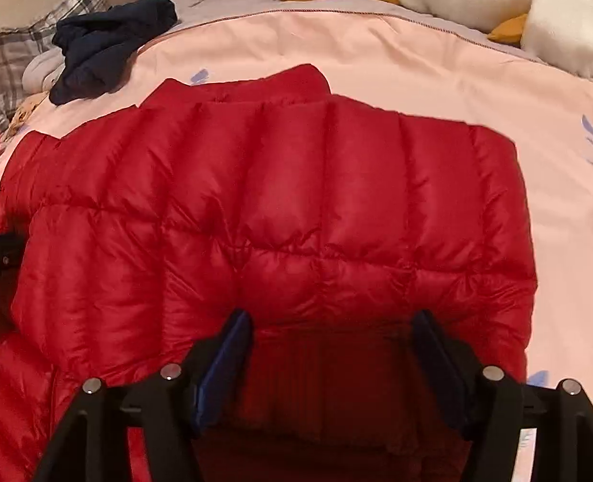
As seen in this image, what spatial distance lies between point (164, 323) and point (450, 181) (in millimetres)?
172

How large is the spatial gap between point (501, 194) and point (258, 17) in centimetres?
32.6

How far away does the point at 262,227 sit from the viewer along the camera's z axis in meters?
0.147

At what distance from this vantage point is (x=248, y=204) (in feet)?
0.502

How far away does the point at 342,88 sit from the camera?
0.846ft

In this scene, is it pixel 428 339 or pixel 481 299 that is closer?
pixel 428 339

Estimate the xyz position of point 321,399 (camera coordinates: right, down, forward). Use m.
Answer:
(0.009, 0.068, 0.114)

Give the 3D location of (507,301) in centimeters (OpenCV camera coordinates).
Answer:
(10.5, 3.1, 11.7)

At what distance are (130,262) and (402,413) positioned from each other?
0.153 meters

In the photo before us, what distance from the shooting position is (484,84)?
22.9cm

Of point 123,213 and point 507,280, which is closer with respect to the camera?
point 507,280

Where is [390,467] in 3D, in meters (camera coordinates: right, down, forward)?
(0.036, 0.095, 0.091)

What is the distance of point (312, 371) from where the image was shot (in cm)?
12.1

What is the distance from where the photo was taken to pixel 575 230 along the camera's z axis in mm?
130

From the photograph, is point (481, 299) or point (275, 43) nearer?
point (481, 299)

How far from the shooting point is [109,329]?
0.426ft

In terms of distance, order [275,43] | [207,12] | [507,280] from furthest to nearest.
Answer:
[207,12] → [275,43] → [507,280]

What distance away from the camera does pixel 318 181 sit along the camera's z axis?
15.3cm

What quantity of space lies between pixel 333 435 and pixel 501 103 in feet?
1.030

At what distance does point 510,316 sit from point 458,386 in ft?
0.239

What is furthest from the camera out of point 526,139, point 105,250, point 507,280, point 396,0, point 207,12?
point 207,12

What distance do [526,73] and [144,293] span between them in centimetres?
39.8

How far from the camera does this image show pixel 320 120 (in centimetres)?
17.2
